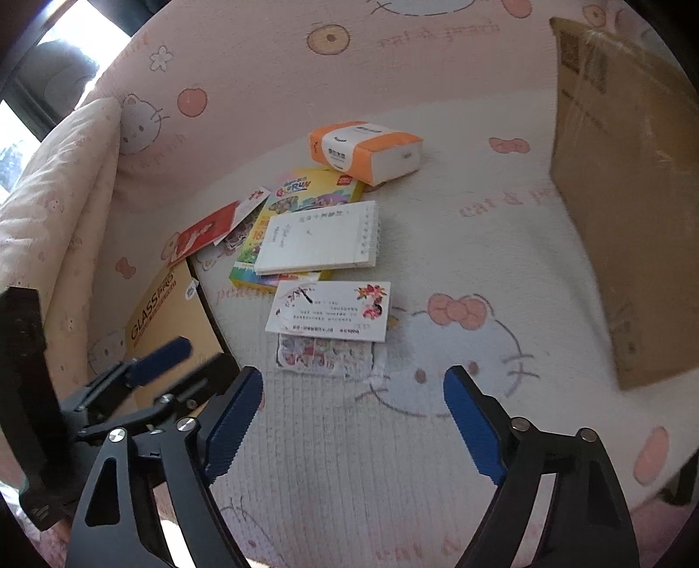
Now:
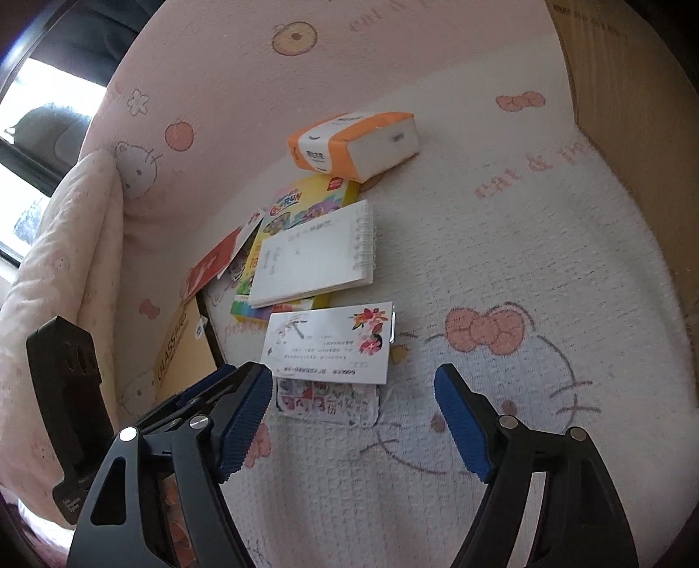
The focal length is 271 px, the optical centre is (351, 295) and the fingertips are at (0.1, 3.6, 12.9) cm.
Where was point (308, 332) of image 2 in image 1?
[316, 298]
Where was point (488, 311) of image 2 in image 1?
[460, 298]
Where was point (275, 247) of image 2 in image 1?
[284, 225]
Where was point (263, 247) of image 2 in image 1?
[271, 223]
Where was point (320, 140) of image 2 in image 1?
[346, 143]
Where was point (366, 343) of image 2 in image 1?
[368, 310]
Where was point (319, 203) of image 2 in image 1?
[328, 194]
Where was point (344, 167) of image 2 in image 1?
[361, 171]
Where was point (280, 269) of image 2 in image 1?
[289, 244]
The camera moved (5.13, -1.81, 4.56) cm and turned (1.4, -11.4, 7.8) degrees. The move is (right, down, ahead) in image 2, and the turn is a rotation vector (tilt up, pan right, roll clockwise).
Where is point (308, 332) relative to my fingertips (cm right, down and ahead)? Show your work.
In image 1: (316, 298)
Lens distortion: small
Without the rotation = (316, 298) rotated by (-1.4, 11.4, -7.8) degrees = (371, 306)
Parallax in x = 371 - 308 = 63 px
Pixels from centre = 371 - 351 = 20 px
Depth = (focal length × move right - pixels from centre × move ahead) / parallax = (271 × 5.13 - 20 × 4.56) / 63 = (1390.23 - 91.2) / 63 = 1299.03 / 63 = 20.6 cm
Right of the camera = (x - centre x) × depth / focal length = (308 - 351) × 20.6 / 271 = -3.3 cm
Down from the camera = (y - centre y) × depth / focal length = (332 - 295) × 20.6 / 271 = 2.8 cm
From the fingertips = (right, down, depth) - fingertips = (-3.3, 2.8, 20.6) - (0.1, 3.6, 12.9) = (-3.4, -0.8, 7.7) cm
Between the fingers? no
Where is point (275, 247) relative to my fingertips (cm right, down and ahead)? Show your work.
In image 1: (284, 225)
Lens distortion: small
Without the rotation = (284, 225) rotated by (-1.4, 11.4, -7.8) degrees = (331, 240)
Parallax in x = 331 - 275 = 56 px
Pixels from centre = 331 - 351 = -20 px
Depth = (focal length × move right - pixels from centre × move ahead) / parallax = (271 × 5.13 - (-20) × 4.56) / 56 = (1390.23 - (-91.2)) / 56 = 1481.43 / 56 = 26.5 cm
Right of the camera ≈ -7.7 cm
Down from the camera ≈ -4.8 cm
From the fingertips = (right, down, depth) - fingertips = (-7.7, -4.8, 26.5) - (0.1, 3.6, 12.9) = (-7.8, -8.4, 13.6) cm
Between the fingers? no
